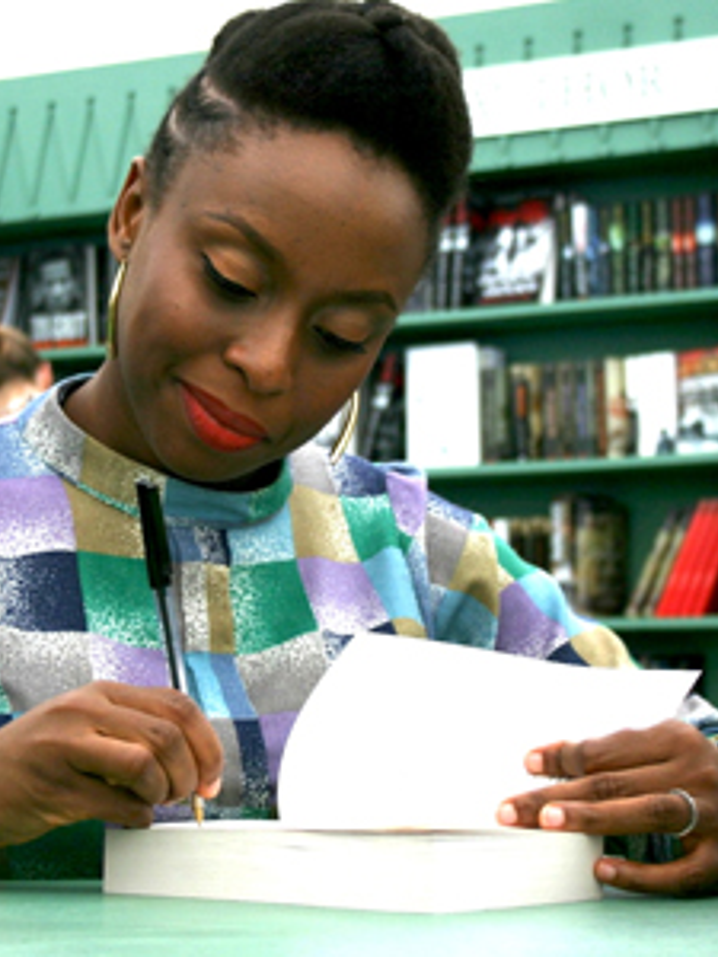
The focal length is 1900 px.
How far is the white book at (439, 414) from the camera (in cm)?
469.5
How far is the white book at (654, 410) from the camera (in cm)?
447.7
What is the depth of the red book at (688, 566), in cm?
442.2
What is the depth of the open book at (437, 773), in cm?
93.9
